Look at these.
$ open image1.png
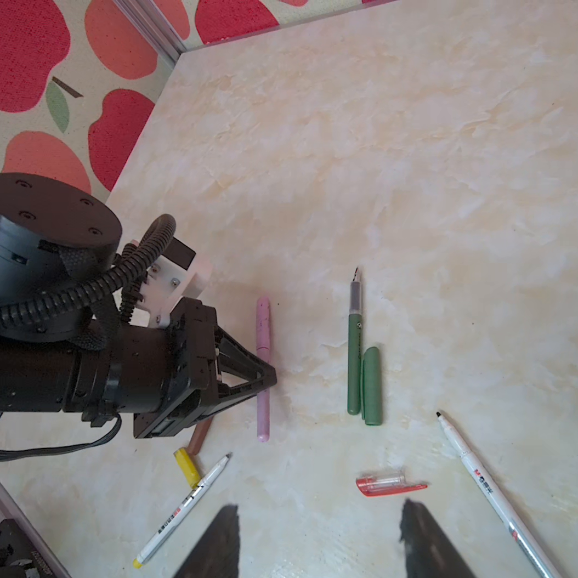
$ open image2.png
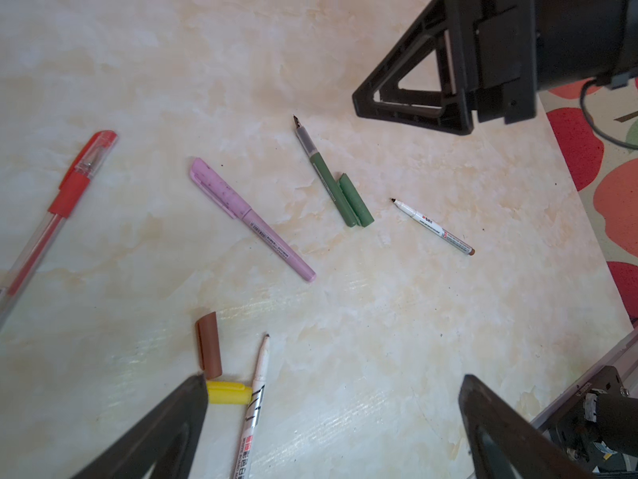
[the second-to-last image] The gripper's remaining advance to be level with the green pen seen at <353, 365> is nineteen centimetres.
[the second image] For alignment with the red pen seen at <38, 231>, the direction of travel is left.
